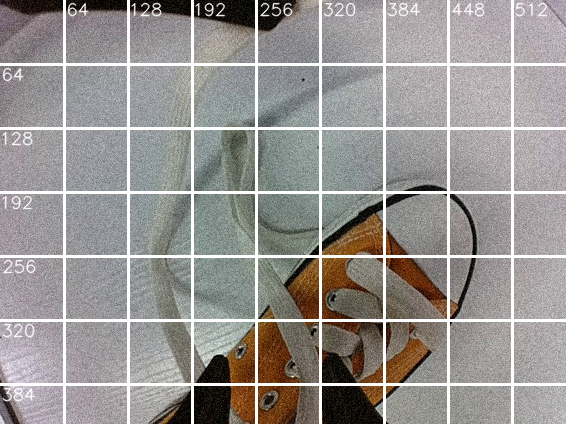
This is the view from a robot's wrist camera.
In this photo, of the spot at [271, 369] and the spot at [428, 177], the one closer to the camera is the spot at [271, 369].
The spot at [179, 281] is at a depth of 0.17 meters.
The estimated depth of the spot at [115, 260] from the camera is 0.18 meters.
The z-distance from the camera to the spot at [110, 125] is 0.20 meters.
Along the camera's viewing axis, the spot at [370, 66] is 0.20 meters out.
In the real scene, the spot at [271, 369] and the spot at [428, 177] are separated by 0.15 meters, point to point.
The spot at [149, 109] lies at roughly 0.20 meters from the camera.
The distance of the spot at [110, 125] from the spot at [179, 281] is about 0.13 meters.
